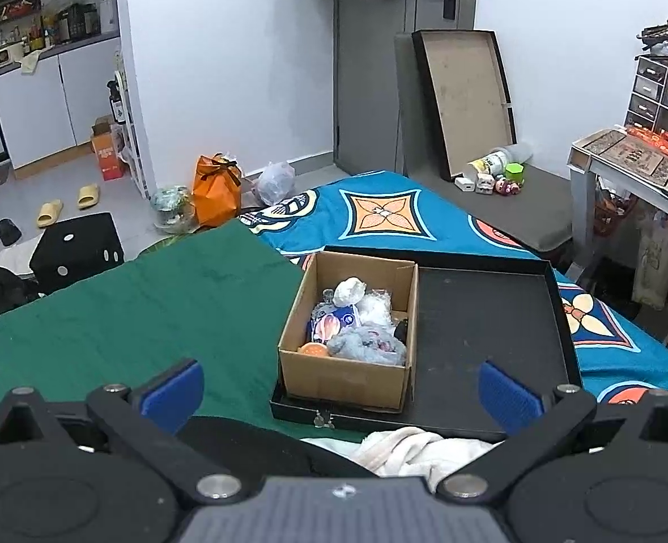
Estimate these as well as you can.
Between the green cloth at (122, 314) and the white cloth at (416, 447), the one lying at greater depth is the green cloth.
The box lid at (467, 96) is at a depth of 107.8 centimeters.
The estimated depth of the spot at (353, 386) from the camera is 47.3 centimeters.
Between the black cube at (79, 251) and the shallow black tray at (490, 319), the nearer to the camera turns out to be the shallow black tray.
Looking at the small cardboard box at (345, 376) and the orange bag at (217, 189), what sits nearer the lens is the small cardboard box.
